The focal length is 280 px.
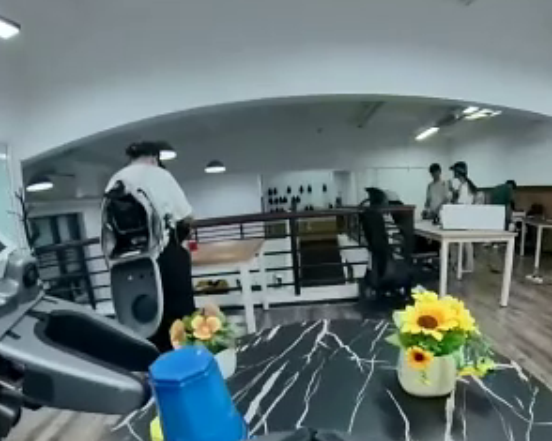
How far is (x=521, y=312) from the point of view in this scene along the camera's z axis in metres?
2.09

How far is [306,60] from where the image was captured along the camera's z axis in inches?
115.06

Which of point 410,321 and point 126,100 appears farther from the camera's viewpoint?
point 126,100

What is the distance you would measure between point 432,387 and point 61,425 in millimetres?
2139

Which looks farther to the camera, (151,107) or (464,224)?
(151,107)

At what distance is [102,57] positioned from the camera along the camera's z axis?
3013mm

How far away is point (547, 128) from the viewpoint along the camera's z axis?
376.8cm

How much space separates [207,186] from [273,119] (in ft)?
5.58

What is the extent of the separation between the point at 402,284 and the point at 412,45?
2641 millimetres

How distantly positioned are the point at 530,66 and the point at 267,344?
4454 mm

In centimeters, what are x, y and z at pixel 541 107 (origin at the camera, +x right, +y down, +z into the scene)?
(321.4, -163.3, 269.6)

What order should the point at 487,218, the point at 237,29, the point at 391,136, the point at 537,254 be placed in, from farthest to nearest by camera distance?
the point at 391,136, the point at 537,254, the point at 237,29, the point at 487,218

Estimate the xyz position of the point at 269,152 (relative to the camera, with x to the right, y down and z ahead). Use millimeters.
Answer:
(-128, -1241, 5301)

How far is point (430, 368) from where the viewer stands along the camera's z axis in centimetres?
37.0

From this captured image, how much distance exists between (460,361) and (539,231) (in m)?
5.16

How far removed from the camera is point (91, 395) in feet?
0.45

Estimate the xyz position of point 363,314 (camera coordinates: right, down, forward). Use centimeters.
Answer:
(84.0, 88.8, 252.7)

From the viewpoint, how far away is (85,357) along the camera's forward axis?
154 millimetres

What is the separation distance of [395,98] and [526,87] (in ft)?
5.84

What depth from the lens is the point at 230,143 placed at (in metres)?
5.24

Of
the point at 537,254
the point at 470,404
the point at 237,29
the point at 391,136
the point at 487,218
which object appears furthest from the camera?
the point at 391,136

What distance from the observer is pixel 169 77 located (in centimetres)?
300.1

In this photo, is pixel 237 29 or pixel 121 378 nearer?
pixel 121 378
